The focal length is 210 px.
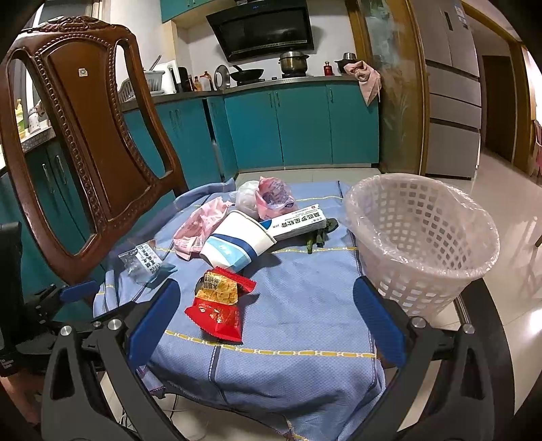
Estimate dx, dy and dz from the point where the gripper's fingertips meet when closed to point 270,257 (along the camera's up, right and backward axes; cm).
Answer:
(-1.6, 0.2, -16.8)

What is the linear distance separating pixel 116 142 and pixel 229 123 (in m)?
1.451

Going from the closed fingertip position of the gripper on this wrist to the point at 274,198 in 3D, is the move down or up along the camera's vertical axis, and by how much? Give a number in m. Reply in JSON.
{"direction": "up", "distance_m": 0.072}

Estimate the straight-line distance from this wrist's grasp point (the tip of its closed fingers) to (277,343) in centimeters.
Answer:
10.2

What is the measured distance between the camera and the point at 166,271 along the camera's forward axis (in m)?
0.299

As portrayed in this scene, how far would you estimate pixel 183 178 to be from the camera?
51.9cm

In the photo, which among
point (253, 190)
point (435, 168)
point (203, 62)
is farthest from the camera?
point (203, 62)

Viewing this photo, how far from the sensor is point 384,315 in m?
0.073

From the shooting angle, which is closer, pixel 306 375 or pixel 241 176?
pixel 306 375

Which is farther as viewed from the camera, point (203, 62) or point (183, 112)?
point (203, 62)

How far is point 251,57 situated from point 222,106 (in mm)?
734

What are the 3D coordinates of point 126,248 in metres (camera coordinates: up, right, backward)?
(-0.058, -0.292, -0.358)

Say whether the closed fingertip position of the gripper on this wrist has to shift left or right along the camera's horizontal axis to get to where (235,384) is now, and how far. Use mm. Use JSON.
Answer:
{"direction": "left", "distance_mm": 33}

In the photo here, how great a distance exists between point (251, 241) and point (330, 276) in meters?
0.110

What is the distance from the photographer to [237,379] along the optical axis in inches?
6.24

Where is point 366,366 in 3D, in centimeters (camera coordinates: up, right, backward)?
(-13.6, 9.2, -14.3)

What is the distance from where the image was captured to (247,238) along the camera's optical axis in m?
0.270

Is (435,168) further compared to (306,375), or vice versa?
(435,168)

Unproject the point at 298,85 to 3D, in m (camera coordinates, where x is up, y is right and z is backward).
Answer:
(1.029, 0.233, -1.343)

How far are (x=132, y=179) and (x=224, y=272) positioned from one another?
29.5 cm

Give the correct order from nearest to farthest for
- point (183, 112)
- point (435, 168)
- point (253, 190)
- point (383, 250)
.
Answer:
point (383, 250)
point (253, 190)
point (183, 112)
point (435, 168)

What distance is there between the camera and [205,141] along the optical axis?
1282 mm

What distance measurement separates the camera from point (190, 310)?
0.199 m

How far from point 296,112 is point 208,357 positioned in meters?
1.650

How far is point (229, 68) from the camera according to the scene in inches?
66.95

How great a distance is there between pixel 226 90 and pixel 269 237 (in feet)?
5.327

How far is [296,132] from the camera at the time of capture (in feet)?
5.146
